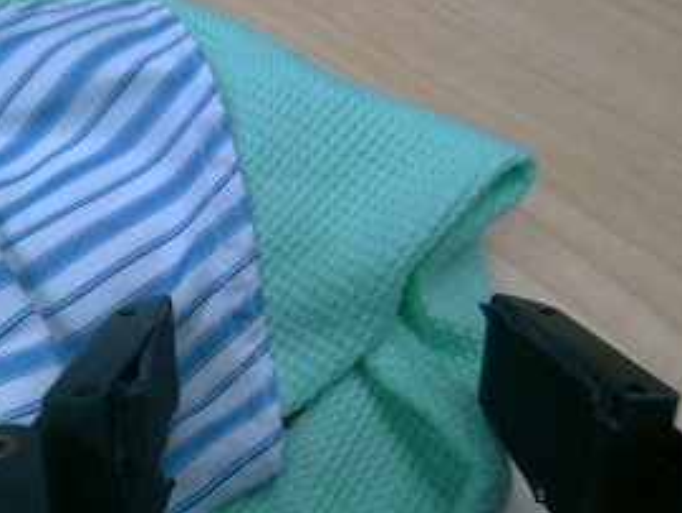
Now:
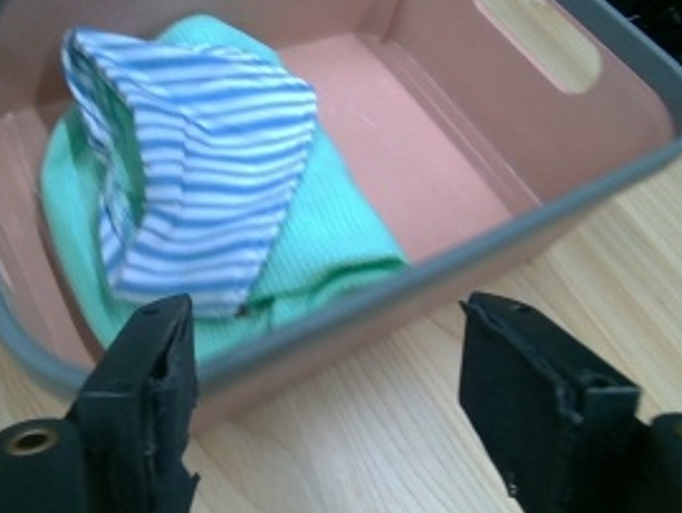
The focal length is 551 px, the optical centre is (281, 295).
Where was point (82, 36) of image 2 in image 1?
out of view
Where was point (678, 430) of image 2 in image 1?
on the gripper
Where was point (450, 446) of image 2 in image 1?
out of view
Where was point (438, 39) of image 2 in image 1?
out of view
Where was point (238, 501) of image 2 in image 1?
out of view
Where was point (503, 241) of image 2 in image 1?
out of view
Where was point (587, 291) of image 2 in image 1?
out of view
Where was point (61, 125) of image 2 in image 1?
out of view
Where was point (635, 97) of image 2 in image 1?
out of view
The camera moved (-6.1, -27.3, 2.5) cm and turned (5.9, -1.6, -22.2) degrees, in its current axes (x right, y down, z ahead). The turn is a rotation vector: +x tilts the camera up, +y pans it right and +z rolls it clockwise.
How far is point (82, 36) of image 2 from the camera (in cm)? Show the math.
Match in image 1: out of view, so can't triangulate
Depth ≈ 24.0 cm
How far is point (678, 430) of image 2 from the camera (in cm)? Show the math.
Match in image 1: it moves with the camera, so can't triangulate
Depth ≈ 6.5 cm
